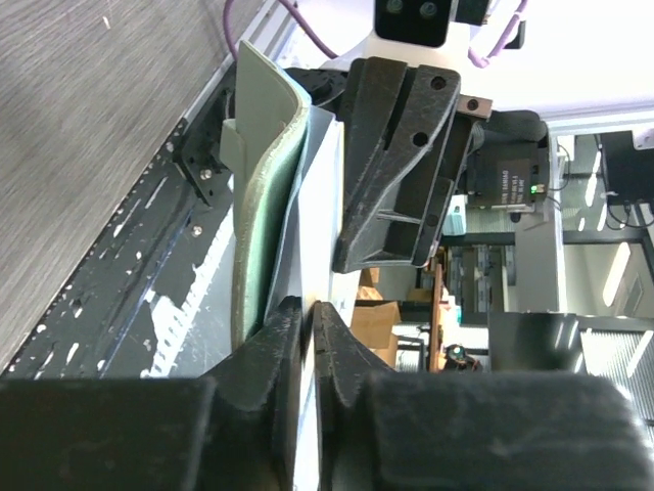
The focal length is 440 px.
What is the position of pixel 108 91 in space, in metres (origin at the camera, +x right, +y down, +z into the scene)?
(-0.160, -0.112, 0.316)

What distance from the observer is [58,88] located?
27.7 cm

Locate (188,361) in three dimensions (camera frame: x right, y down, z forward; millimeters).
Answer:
(-127, 106, 398)

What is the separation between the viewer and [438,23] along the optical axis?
0.23 metres

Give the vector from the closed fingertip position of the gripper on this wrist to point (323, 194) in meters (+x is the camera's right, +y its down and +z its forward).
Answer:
(0.006, -0.035, -0.007)

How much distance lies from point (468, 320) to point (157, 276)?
13.029 feet

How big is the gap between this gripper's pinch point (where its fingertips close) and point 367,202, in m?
0.06

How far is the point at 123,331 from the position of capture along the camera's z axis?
324mm

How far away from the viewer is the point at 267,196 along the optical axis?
11.1 cm

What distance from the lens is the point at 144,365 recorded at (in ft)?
1.13

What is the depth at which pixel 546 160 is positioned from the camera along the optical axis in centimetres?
28.6

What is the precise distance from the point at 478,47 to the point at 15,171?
369 millimetres

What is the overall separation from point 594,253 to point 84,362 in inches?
206.07

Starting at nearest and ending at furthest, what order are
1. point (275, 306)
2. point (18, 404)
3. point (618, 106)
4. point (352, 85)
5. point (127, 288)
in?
point (18, 404) < point (275, 306) < point (352, 85) < point (127, 288) < point (618, 106)

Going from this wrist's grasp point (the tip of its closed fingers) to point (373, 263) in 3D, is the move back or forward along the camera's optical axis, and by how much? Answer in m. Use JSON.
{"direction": "forward", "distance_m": 0.071}

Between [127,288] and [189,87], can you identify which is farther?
[189,87]

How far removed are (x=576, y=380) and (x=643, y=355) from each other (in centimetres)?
481.5

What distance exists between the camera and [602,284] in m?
4.32

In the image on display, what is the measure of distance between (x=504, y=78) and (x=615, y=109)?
0.655 feet

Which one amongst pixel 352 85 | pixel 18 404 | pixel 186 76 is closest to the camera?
pixel 18 404

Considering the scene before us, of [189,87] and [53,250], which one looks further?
[189,87]

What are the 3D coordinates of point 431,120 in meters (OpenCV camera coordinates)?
(0.050, -0.060, 0.214)

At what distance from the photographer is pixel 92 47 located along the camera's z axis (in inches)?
11.90

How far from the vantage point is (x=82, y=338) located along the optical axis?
0.954 feet

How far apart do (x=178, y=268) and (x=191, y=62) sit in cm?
19.5

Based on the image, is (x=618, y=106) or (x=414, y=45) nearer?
(x=414, y=45)

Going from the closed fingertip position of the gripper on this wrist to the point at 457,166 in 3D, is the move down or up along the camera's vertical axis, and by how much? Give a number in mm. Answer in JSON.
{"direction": "up", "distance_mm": 62}
